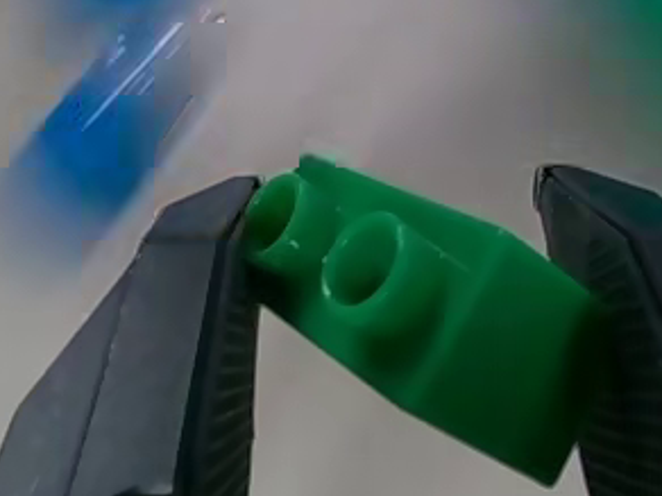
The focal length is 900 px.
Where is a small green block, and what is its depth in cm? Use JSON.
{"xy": [425, 309], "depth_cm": 7.3}
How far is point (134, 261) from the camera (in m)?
0.081
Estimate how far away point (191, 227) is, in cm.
8.7
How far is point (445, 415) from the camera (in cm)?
7.1
